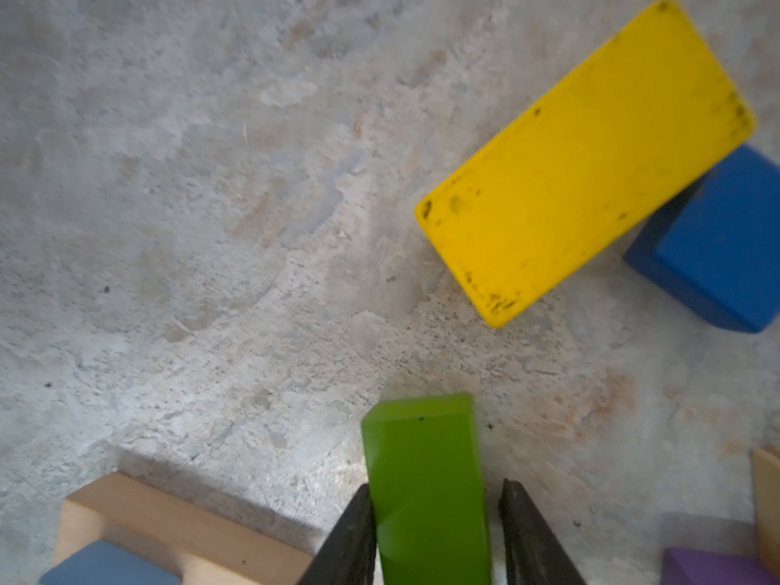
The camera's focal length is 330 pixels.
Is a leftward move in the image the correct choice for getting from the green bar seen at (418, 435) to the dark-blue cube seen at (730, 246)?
No.
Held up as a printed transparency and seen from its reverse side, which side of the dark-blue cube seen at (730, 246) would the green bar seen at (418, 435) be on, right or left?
Right.
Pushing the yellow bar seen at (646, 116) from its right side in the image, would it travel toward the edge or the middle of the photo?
The middle.
